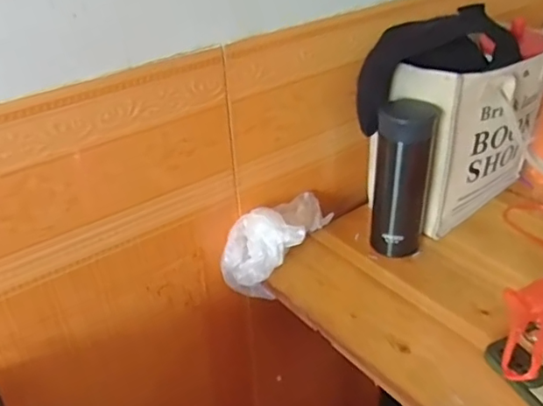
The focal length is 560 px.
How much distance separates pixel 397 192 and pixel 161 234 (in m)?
0.287

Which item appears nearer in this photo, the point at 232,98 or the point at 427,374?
the point at 427,374

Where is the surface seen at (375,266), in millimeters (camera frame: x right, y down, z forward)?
(131, 80, 703)

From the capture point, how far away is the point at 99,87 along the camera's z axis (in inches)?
20.80

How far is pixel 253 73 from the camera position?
0.635 metres

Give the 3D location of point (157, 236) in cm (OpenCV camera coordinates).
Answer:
(-13.4, 3.9, 65.2)

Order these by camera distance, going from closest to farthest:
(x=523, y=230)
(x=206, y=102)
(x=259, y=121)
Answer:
(x=206, y=102)
(x=259, y=121)
(x=523, y=230)

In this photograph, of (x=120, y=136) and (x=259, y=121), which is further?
(x=259, y=121)

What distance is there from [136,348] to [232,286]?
0.142 meters

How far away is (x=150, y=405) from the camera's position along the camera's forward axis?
0.766m

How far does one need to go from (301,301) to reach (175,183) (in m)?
0.202

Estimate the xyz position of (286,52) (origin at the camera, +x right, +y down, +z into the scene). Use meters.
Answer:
(0.018, -0.177, 0.652)

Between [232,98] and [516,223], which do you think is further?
[516,223]

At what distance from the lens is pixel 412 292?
0.660 meters

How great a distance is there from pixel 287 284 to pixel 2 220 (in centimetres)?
32.6

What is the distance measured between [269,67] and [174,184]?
0.568 ft

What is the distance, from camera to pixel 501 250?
717 mm

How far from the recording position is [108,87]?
1.752 feet

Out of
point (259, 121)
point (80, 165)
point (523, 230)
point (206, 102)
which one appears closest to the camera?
point (80, 165)

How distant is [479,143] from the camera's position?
706 mm

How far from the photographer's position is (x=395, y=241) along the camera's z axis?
0.704 m

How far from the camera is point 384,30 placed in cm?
73.3

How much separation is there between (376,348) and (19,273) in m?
0.373
